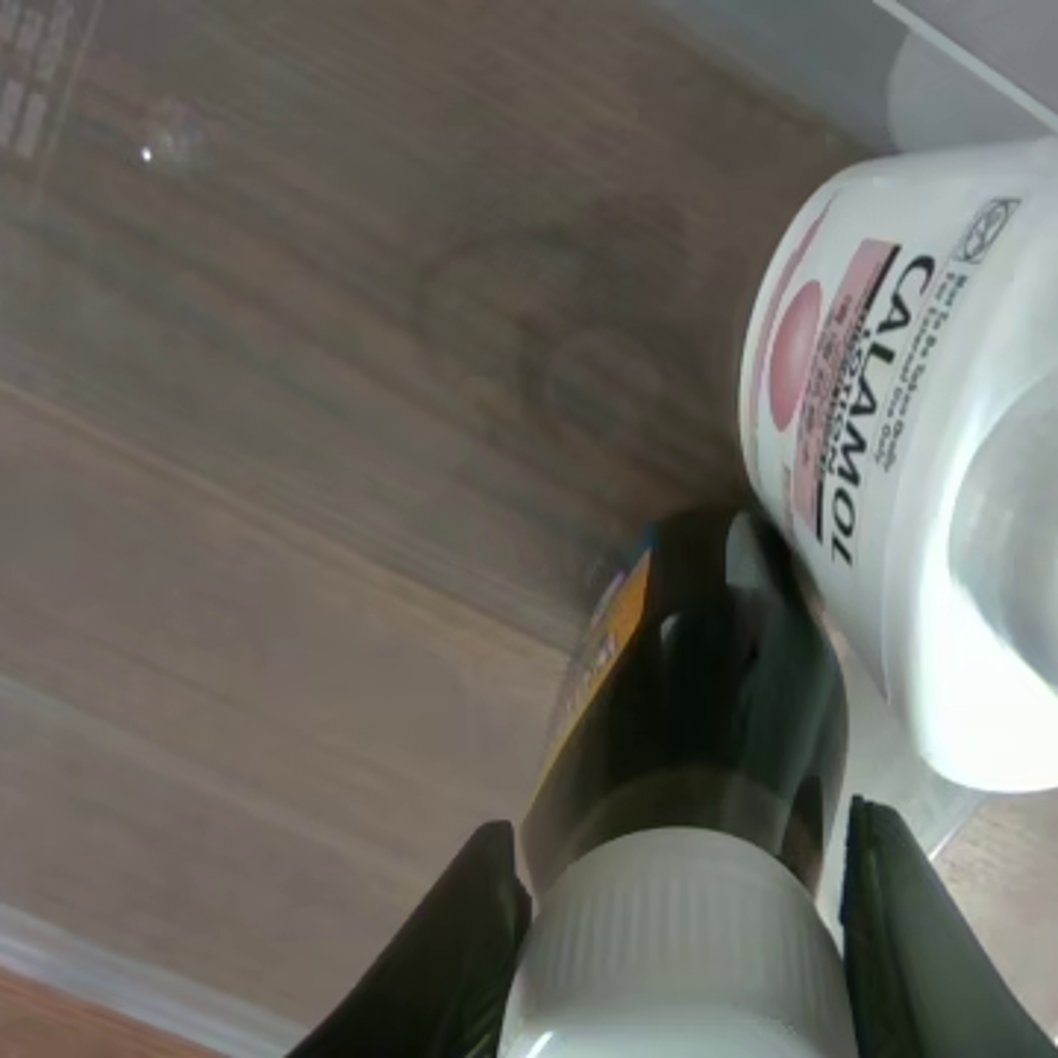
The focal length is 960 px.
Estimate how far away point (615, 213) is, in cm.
16.7
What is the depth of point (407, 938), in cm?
6.9
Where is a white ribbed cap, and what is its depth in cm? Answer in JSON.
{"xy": [680, 956], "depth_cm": 7.2}
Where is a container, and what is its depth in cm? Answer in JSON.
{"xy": [183, 486], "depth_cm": 18.5}
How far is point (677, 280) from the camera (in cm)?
17.1
